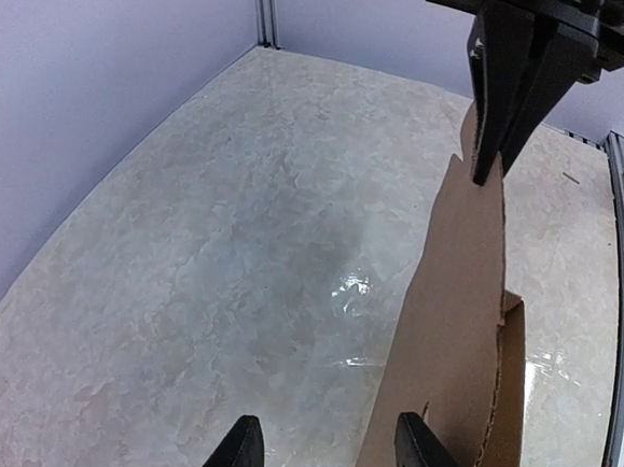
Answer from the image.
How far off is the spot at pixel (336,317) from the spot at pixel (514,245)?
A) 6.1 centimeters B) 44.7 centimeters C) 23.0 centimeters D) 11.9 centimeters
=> C
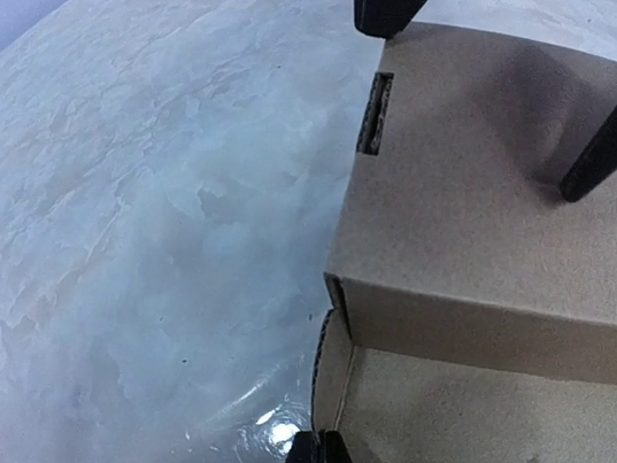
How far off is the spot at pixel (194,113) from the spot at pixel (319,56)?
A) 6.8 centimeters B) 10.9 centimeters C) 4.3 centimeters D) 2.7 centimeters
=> A
